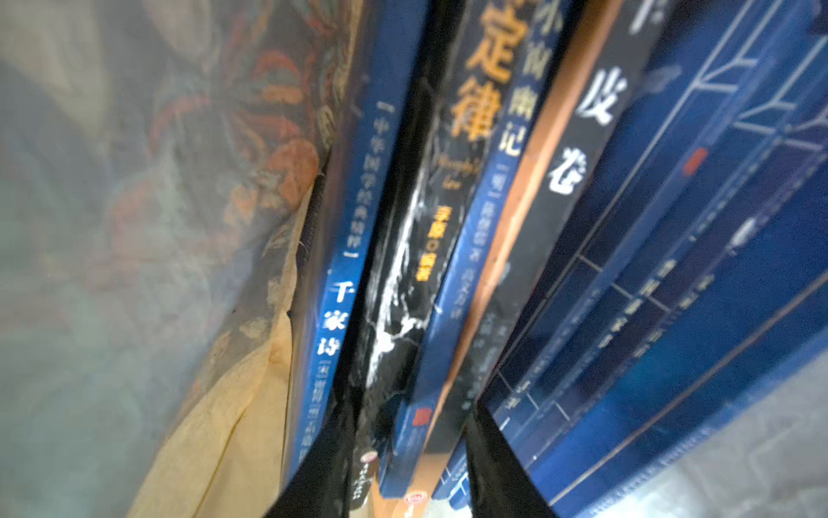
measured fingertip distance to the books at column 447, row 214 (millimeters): 69
